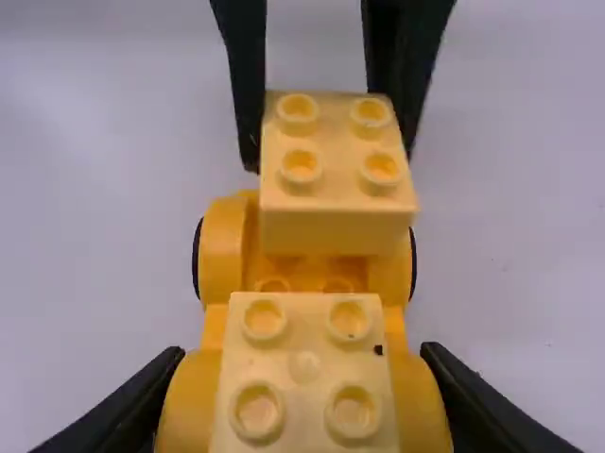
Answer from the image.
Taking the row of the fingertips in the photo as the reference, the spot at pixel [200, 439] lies below it.
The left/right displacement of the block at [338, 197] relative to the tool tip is 6mm right.
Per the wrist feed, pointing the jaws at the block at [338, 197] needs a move up.
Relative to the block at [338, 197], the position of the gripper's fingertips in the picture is lower.
